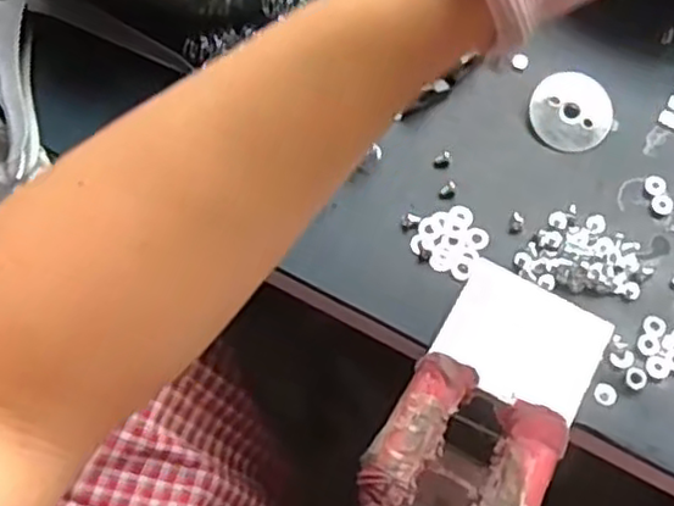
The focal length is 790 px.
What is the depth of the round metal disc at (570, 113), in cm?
45.3
